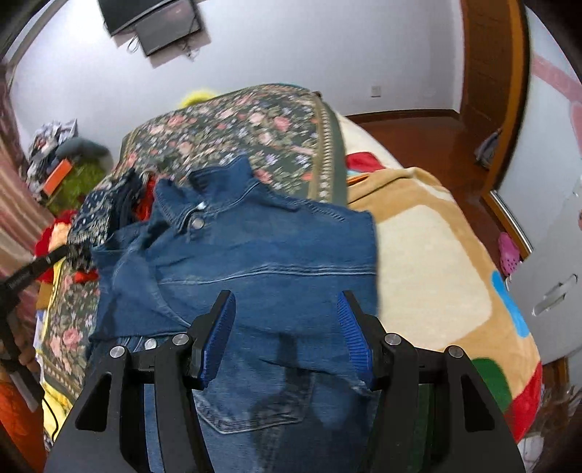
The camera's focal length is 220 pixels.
**Question:** Give the pixel coordinates of a bed. Answer in JSON.
**Answer:** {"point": [429, 262]}

